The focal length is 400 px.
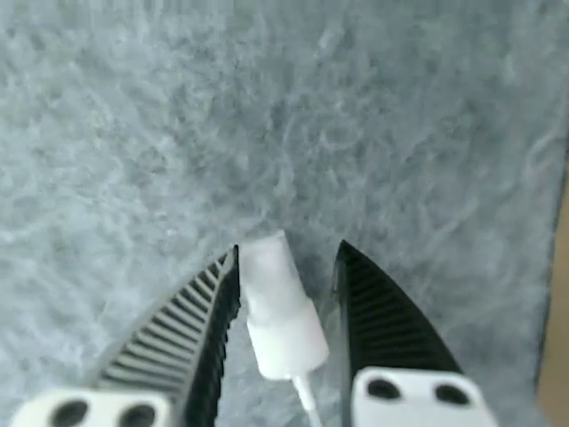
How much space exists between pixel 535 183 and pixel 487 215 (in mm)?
17

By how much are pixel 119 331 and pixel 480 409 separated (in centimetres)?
11.5

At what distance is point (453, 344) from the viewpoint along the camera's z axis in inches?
5.85

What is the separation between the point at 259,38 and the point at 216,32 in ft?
0.039

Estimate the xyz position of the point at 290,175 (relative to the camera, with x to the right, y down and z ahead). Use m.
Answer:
(0.004, -0.011, 0.124)

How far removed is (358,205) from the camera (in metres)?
0.128

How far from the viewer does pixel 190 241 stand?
0.130 meters

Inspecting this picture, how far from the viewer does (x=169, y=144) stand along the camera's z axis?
12.1 cm

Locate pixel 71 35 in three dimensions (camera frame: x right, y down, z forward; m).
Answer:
(-0.056, -0.048, 0.111)

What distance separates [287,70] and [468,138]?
0.057 metres

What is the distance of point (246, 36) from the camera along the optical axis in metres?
0.111

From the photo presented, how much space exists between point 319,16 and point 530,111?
0.067 m

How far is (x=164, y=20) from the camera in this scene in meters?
0.110

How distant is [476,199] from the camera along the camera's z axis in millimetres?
128

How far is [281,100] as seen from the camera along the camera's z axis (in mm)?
116

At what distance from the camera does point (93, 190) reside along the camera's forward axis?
4.89 inches

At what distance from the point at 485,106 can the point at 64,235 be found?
0.438 feet

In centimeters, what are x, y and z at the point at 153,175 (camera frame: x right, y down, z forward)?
(-3.7, -1.1, 12.3)
